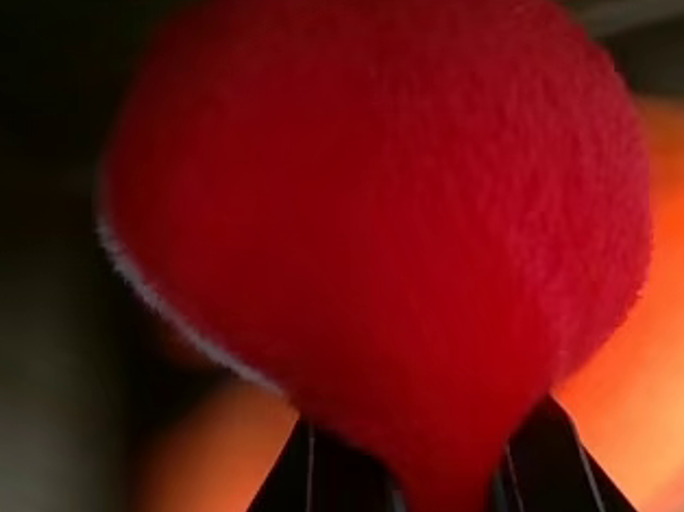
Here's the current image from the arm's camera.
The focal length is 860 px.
[request] Estimate depth: the red toy seen at (382, 208).
A) 71mm B) 19mm C) 10mm D) 36mm
[reply] A
[request] From this vantage point, how far off is the surface at (408, 94)?
A) 36mm B) 18mm C) 156mm D) 75mm
[reply] D
[request] So is the surface at (550, 314) further from the camera than 120mm, would you say?
A) No B) Yes
[reply] A
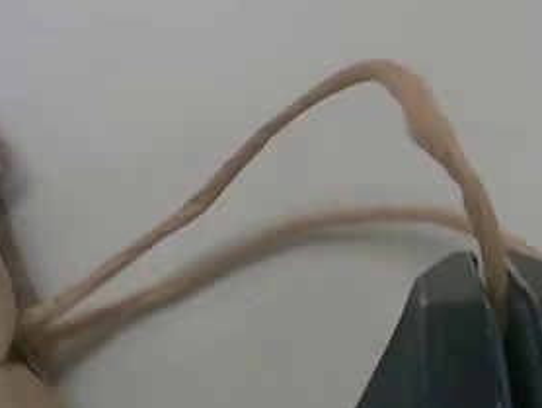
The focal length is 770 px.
[request] Estimate depth: the surface at (394, 389).
A) 68mm B) 39mm
[reply] A
[request] From this vantage point, how far off is the surface at (502, 377)?
A) 44mm B) 64mm
[reply] B
[request] So is the surface at (0, 172) further from the camera than 360mm, would you say?
A) No B) Yes
[reply] A
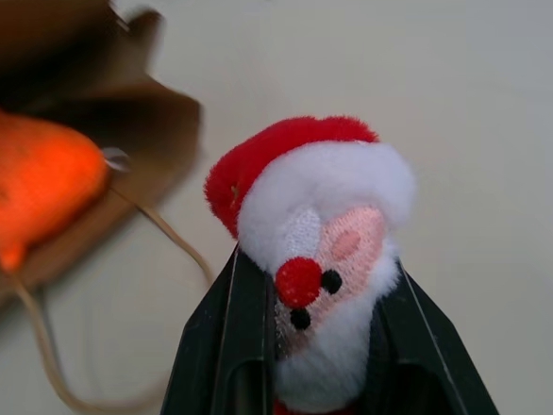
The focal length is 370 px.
[request] Estimate depth: the red-and-white Santa plush toy seen at (313, 222).
A) 50mm B) 71mm C) 102mm D) 35mm
[reply] B
[request] From this vantage point, how far off is the surface at (115, 190)?
A) 217mm B) 601mm C) 361mm D) 1001mm
[reply] A
[request] So is the surface at (264, 184) further from the camera than 200mm, would you say?
A) Yes B) No
[reply] B
